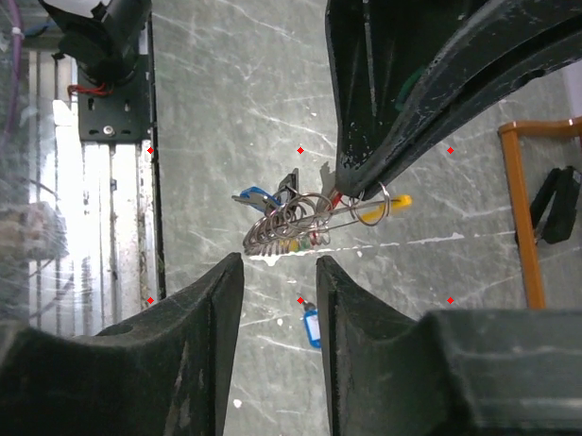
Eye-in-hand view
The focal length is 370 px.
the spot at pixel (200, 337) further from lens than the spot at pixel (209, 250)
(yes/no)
No.
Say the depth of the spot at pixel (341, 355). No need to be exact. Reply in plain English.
From the lens, the spot at pixel (341, 355) is about 8 cm away.
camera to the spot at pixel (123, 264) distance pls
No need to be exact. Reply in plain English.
Measured from the camera, the spot at pixel (123, 264) is 43 cm away.
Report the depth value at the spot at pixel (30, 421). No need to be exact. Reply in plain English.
The picture puts the spot at pixel (30, 421) at a depth of 4 cm.
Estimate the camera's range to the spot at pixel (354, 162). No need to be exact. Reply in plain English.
The distance between the camera and the spot at pixel (354, 162) comes out to 15 cm.
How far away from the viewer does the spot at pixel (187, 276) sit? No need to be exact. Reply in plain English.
The estimated depth of the spot at pixel (187, 276) from the camera is 45 cm.
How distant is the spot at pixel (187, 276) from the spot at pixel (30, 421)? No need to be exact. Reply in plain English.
The real-world distance between the spot at pixel (30, 421) and the spot at pixel (187, 276) is approximately 43 cm.
